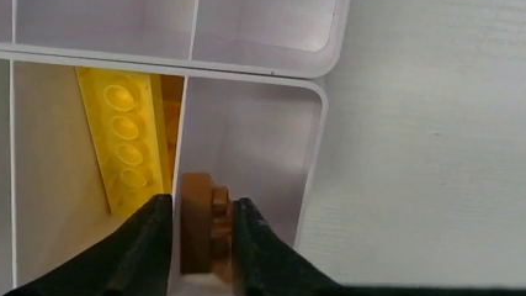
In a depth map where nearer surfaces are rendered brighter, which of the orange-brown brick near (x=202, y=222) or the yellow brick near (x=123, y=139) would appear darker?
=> The yellow brick.
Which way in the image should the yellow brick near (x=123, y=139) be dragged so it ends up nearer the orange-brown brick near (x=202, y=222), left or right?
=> Right.
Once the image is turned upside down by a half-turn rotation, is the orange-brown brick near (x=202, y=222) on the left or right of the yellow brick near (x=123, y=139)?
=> Left.
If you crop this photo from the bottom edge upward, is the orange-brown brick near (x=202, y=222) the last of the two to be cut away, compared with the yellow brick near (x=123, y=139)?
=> No.
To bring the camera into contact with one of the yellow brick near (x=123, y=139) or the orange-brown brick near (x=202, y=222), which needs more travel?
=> The yellow brick.
